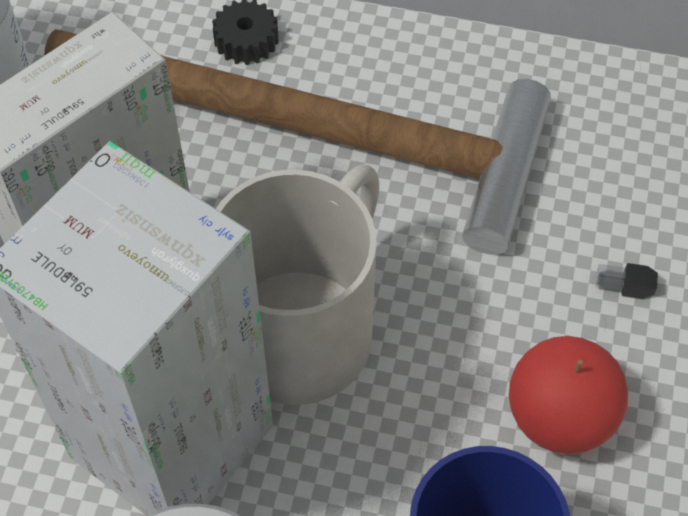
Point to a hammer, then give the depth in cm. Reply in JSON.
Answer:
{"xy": [388, 135], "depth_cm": 74.0}

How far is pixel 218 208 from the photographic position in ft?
2.035

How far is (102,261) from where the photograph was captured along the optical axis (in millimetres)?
494

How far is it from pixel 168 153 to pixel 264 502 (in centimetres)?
18.5

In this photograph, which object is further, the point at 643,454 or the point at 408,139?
the point at 408,139

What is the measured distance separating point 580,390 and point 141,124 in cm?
24.9

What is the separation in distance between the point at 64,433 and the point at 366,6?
13.92 inches

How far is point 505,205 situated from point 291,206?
0.132 m

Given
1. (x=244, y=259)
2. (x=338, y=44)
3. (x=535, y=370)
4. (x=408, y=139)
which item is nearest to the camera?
(x=244, y=259)

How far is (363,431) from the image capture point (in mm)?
670

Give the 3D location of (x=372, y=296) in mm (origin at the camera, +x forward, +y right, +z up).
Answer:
(639, 14, -19)

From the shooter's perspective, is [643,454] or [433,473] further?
[643,454]

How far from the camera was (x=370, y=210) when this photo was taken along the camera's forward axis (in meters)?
0.690

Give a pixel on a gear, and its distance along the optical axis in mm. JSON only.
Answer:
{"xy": [245, 31], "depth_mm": 789}

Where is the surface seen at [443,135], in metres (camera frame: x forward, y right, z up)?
(0.737, 0.058, 0.071)

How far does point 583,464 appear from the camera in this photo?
661 mm

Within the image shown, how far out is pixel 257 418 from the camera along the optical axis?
0.641m

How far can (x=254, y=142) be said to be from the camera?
76.6 centimetres

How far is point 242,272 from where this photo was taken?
51.9 centimetres
